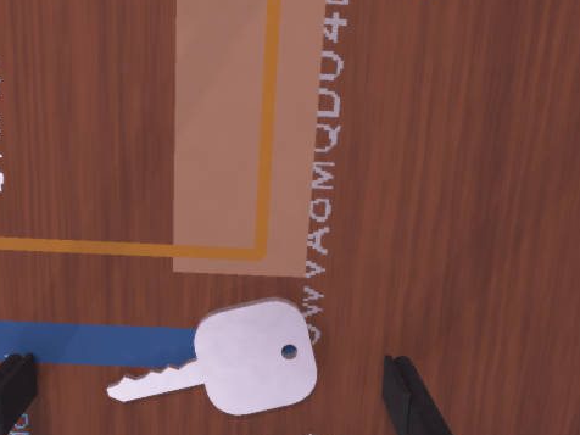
- the key near x=239, y=360 range from camera: 0.15 m
- in-plane offset from the gripper's centerline to the surface at x=575, y=44: right by 0.08 m / up by 0.08 m
